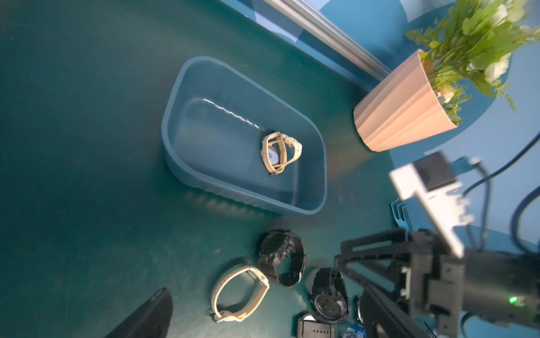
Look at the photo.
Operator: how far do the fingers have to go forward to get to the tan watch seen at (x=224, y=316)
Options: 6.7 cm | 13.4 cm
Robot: 6.7 cm
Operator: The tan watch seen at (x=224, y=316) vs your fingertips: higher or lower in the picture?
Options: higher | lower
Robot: lower
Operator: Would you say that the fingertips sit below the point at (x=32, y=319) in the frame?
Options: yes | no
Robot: no
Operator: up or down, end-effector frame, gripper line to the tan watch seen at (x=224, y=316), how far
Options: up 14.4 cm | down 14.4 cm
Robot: down 14.4 cm
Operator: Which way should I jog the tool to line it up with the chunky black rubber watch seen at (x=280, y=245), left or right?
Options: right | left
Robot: right
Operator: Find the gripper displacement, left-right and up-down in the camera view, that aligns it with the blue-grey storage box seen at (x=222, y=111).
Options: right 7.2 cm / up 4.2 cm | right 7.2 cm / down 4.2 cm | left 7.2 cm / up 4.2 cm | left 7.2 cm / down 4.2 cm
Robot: left 7.2 cm / up 4.2 cm
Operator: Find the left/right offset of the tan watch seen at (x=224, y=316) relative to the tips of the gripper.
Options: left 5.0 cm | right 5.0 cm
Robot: left 5.0 cm
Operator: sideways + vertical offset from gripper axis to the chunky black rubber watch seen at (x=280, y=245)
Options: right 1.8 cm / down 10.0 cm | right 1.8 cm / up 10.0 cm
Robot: right 1.8 cm / down 10.0 cm
